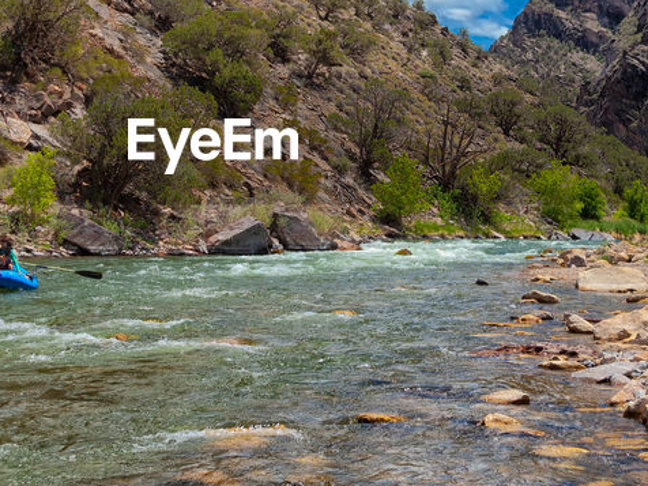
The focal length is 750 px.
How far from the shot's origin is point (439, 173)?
58274 millimetres

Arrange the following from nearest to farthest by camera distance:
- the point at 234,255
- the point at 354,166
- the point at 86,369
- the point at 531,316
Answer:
the point at 86,369
the point at 531,316
the point at 234,255
the point at 354,166

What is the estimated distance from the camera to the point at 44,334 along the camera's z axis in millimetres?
13172

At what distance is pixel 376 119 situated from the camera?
5420cm

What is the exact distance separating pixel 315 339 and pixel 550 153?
70.0 m

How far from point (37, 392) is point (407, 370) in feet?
16.1

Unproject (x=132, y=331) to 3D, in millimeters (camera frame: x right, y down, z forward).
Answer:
(-3334, 1451, 13692)

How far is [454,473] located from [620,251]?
31.7 meters

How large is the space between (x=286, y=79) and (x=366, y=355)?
45.7m

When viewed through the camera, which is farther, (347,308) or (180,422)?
(347,308)

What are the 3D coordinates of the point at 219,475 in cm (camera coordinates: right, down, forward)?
(-88, 194, 685)

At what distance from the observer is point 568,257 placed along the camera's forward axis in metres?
33.5

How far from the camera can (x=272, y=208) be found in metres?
39.9

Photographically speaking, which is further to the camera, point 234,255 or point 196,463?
point 234,255

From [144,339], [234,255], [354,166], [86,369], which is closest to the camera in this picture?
[86,369]

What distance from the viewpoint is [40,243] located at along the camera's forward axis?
93.7 feet

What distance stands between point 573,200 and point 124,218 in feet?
150

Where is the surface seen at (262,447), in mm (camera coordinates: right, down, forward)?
(-581, 1901, 7623)

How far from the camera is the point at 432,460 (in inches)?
285

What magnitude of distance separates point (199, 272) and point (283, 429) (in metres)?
16.6

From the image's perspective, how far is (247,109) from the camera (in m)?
46.5

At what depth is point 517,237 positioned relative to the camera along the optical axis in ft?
192

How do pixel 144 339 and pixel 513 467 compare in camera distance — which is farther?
pixel 144 339
